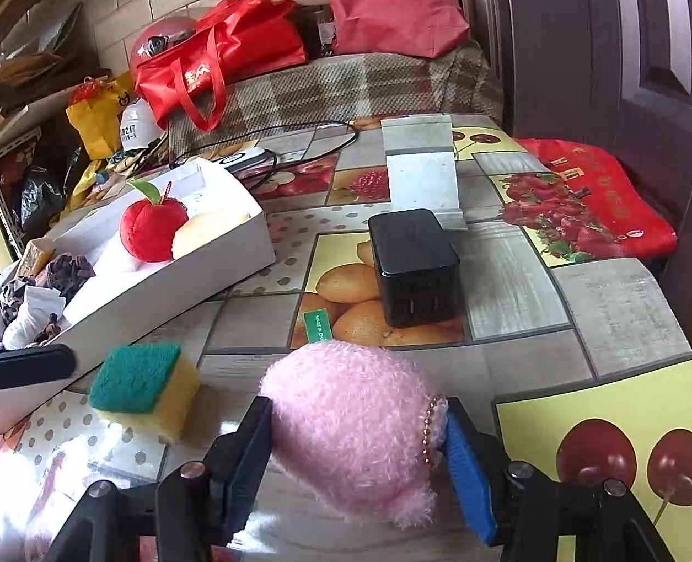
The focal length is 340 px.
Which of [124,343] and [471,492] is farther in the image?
[124,343]

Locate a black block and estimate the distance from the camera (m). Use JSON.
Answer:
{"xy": [413, 268], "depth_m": 0.163}

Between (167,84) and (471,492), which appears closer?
(471,492)

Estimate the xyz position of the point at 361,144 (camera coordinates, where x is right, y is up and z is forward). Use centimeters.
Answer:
(2.0, 18.6, 43.6)

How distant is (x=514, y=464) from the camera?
0.069 metres

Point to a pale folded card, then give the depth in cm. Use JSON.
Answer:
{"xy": [424, 169], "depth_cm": 25.9}

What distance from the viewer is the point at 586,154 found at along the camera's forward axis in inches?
19.38

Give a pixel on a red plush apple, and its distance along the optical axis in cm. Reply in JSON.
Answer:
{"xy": [151, 229], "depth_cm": 24.4}

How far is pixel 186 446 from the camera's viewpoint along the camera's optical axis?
141 mm

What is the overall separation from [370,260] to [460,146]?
241 mm

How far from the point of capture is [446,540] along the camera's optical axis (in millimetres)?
92

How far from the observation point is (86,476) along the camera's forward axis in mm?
128

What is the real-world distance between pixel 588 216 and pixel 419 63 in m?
0.461

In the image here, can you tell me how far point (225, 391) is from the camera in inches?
6.51

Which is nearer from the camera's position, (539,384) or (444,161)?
(539,384)

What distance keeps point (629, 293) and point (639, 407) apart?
2.98 inches

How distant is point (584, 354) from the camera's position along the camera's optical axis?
13.7 centimetres

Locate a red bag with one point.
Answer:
[592, 202]

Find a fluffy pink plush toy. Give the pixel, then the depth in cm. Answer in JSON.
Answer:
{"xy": [355, 428], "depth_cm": 9.7}

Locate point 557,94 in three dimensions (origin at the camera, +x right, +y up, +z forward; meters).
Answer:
(0.410, 0.386, 0.506)

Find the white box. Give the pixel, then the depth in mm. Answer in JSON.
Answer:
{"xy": [228, 251], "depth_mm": 219}

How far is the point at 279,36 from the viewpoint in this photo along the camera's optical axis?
568mm

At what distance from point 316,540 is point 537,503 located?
0.086 m
